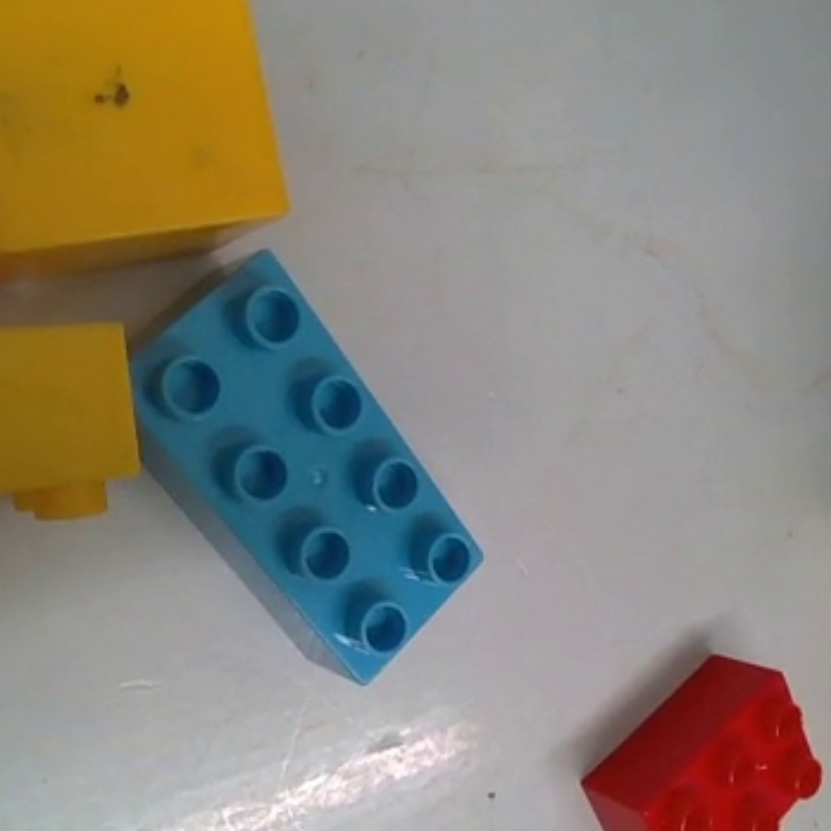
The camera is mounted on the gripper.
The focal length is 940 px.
If the small red plastic brick at column 717, row 765 stays put, which way does the small blue brick at column 267, row 439 go to reach it, right or left? -> right
In the image, should the small red plastic brick at column 717, row 765 move up or down to reach the small blue brick at column 267, row 439? -> up
Thinking about the small red plastic brick at column 717, row 765, would the yellow brick at column 89, row 105 need to go farther away from the camera or closer to the camera to end up in the same spot? -> farther
